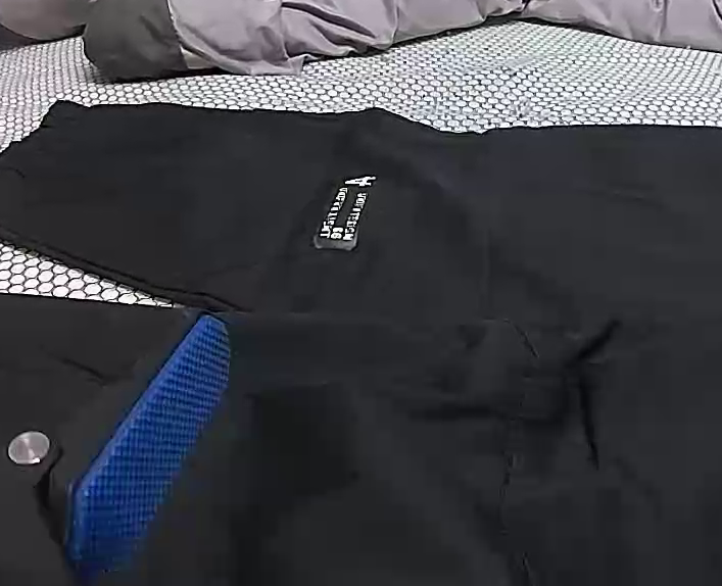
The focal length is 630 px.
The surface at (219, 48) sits 466 mm from the camera.
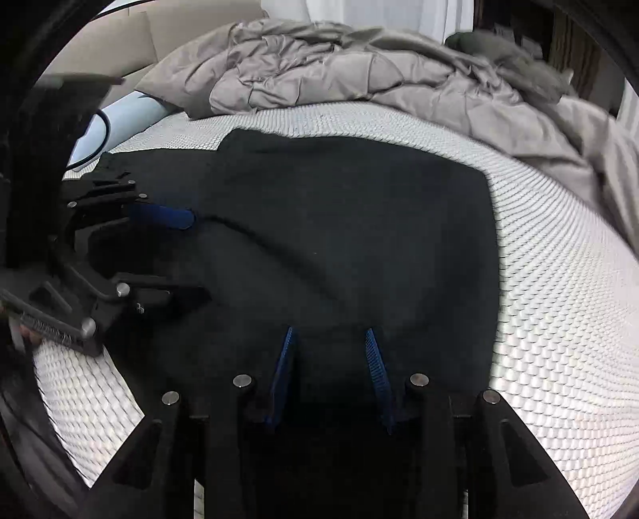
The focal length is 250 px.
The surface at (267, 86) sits 436 mm from the camera.
